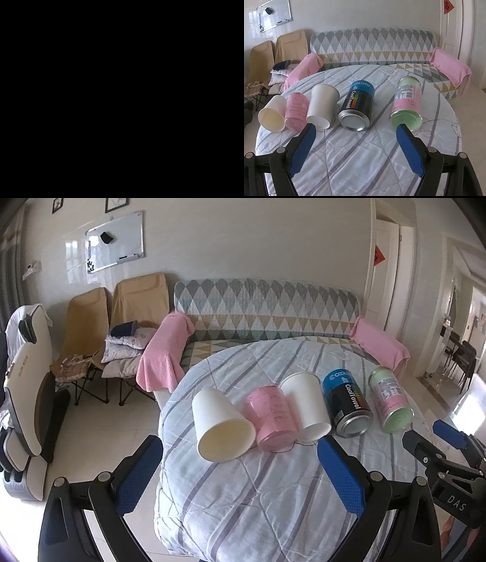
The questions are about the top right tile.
camera to the point at (371,66) distance pls -> 0.495 m
What's the camera's distance to the CoolTowel can at (358,104)? -> 0.227 m
What's the distance from my viewpoint to the point at (382,149)? -> 0.208 m
Tell me the distance from the viewpoint to the point at (274,71). -> 1.073 m
Along the viewing direction, how far away is the point at (329,34)? -> 1.215 m
